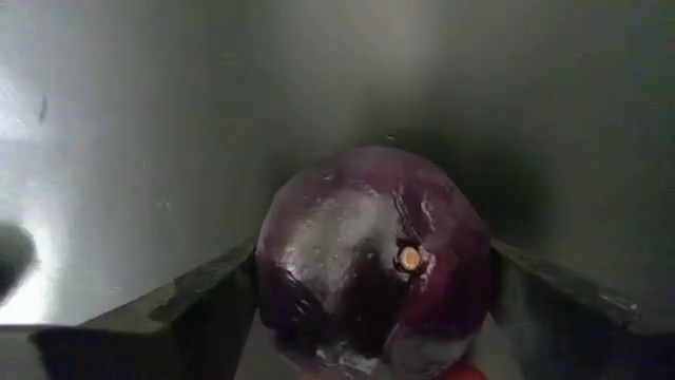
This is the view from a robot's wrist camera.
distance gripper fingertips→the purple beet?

2.9 centimetres.

